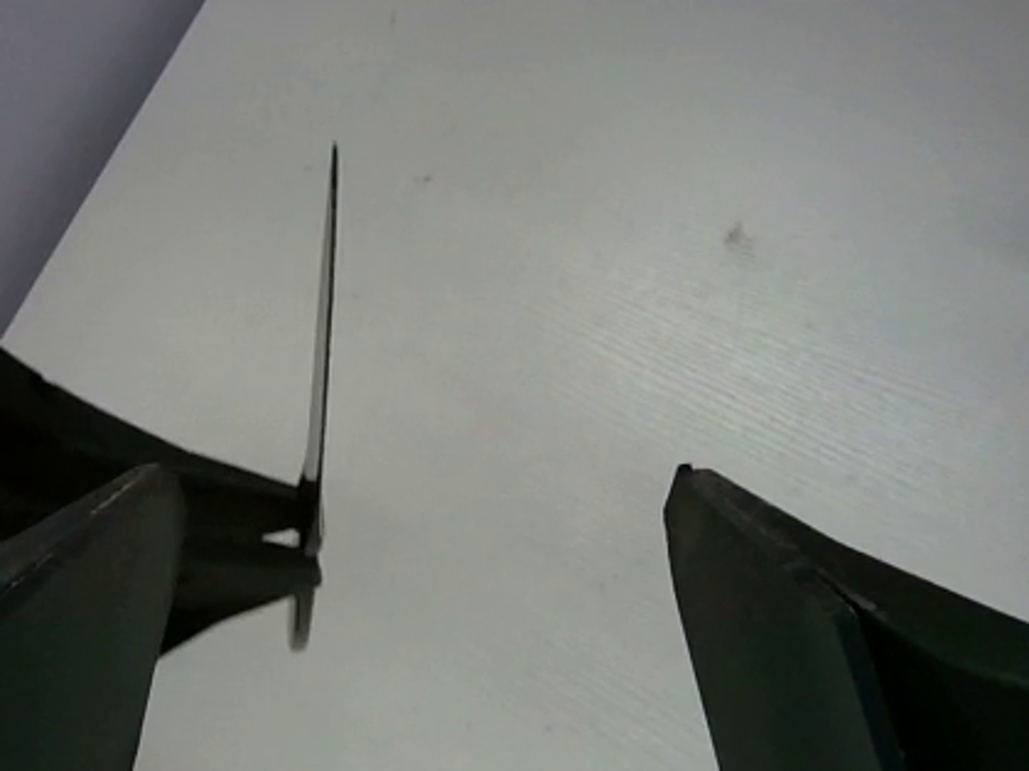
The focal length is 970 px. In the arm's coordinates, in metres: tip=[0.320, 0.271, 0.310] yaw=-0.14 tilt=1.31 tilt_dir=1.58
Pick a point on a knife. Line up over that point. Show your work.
Knife: at (322, 332)
Going straight down, the gripper lands at: (780, 671)
Gap right in the image ≈ -0.230 m
Gap up in the image ≈ 0.200 m
Image right, in the arm's axes = (cos(yaw), sin(yaw)) = (cos(-0.14), sin(-0.14)) = (0.990, -0.140)
Image up, in the arm's axes = (-sin(yaw), cos(yaw)) = (0.140, 0.990)
Move = gap right × image right + gap up × image up = -0.230 × (0.990, -0.140) + 0.200 × (0.140, 0.990) = (-0.200, 0.230) m
New position = tip + move = (0.320, 0.271) + (-0.200, 0.230) = (0.120, 0.501) m
Distance to move = √((-0.200)² + 0.230²) = 0.305 m
Already lined up (within 0.02 m)? 0.305 ≥ 0.02, so no
